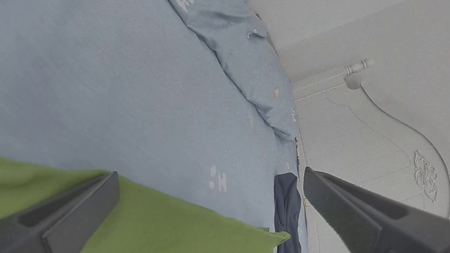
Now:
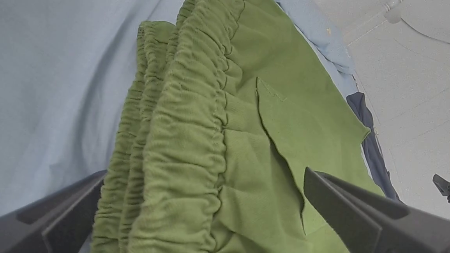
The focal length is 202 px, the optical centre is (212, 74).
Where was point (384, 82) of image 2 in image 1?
[326, 149]
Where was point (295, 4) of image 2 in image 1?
[240, 55]
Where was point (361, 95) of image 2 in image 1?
[293, 177]
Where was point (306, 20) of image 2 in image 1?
[249, 76]
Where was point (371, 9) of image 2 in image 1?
[331, 68]
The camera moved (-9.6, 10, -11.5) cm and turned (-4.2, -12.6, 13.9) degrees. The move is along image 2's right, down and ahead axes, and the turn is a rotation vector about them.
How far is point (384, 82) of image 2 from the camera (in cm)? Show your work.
In image 1: (326, 149)
Lens distortion: too large to triangulate
Depth ≈ 85.4 cm
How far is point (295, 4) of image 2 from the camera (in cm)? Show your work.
In image 1: (240, 55)
Lens distortion: too large to triangulate
Depth ≈ 52.0 cm
